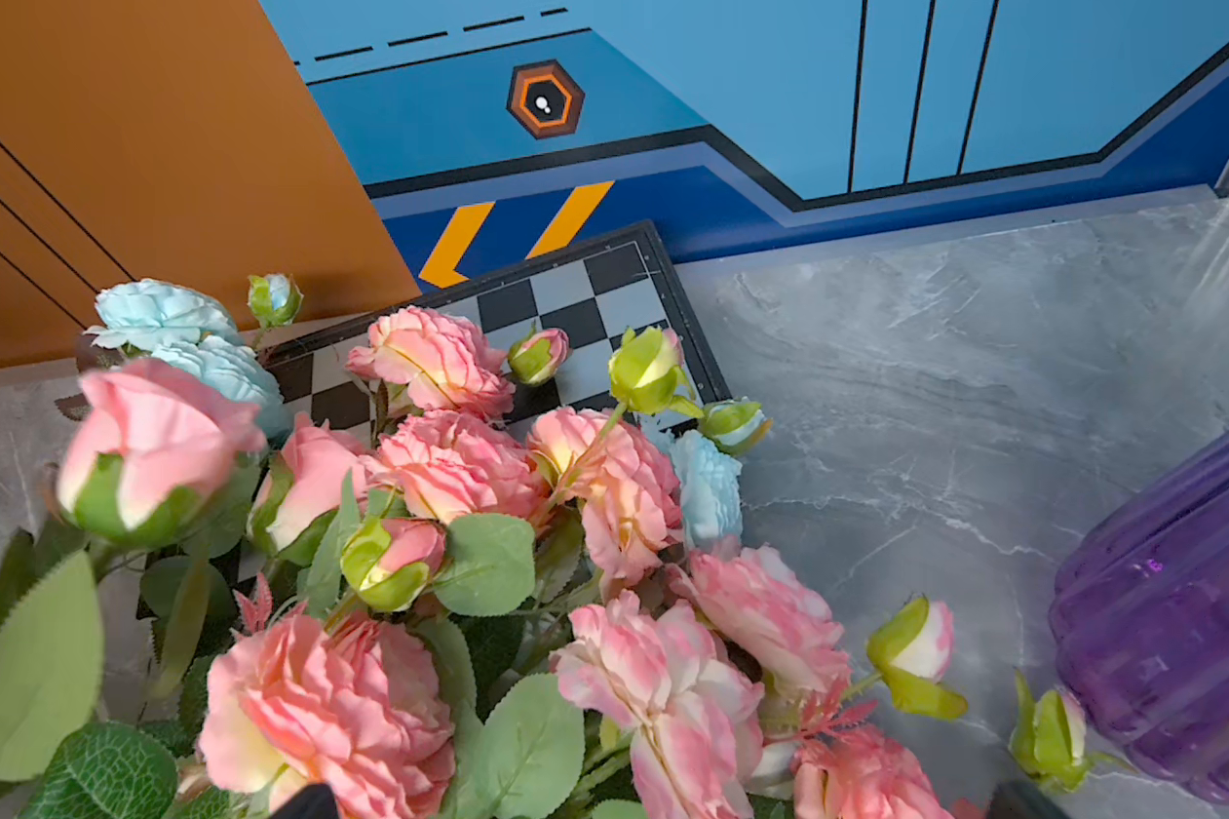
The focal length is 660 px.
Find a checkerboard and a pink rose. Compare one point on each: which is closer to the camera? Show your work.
Checkerboard: at (595, 290), depth ≈ 40.5 cm
Pink rose: at (328, 712), depth ≈ 17.8 cm
Depths: 17.8 < 40.5
Closer: pink rose
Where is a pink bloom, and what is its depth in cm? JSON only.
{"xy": [647, 671], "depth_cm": 19.0}
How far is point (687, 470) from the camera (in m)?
0.268
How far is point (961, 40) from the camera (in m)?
0.380
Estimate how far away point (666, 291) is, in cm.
39.5
